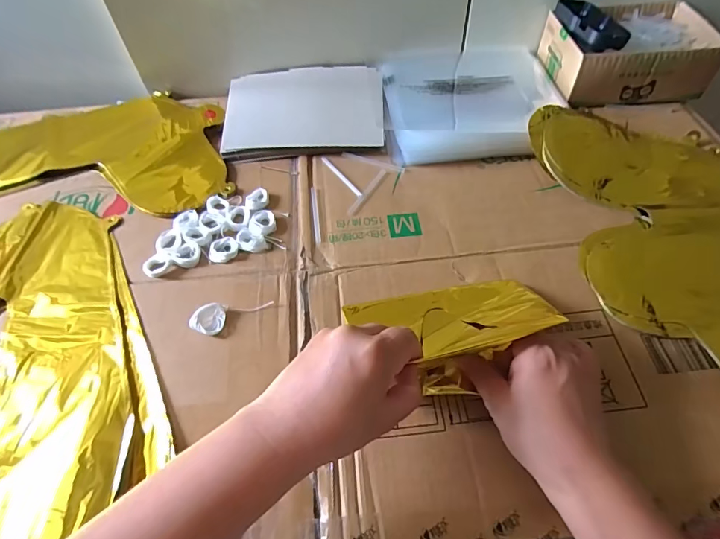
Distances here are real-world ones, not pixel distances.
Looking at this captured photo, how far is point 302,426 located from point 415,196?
1.063 ft

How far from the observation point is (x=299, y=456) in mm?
246

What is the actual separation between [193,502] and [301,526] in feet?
0.428

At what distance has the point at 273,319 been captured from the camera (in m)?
0.415

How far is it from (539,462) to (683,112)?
1.759 feet

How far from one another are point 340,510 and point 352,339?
0.148m

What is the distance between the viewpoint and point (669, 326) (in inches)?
15.46

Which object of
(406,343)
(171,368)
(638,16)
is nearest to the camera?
(406,343)

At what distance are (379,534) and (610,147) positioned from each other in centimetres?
47.7

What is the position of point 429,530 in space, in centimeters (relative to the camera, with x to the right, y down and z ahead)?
(5.0, 18.6, 31.5)

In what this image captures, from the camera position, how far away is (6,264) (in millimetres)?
464

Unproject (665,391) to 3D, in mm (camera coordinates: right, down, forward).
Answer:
(251, 101, 364)

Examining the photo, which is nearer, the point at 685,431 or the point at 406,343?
the point at 406,343

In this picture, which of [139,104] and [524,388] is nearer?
[524,388]

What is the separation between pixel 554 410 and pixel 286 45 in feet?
2.133

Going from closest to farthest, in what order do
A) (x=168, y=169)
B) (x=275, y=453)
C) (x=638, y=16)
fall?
(x=275, y=453) < (x=168, y=169) < (x=638, y=16)

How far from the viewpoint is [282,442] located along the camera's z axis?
0.794 feet

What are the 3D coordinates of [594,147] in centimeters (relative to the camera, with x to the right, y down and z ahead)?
(27.1, -14.1, 51.2)

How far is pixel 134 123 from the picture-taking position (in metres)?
0.604

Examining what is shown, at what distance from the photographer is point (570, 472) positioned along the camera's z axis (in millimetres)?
276

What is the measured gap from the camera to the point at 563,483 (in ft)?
0.910

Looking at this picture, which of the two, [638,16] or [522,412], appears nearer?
[522,412]

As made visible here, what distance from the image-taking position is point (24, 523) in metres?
0.321
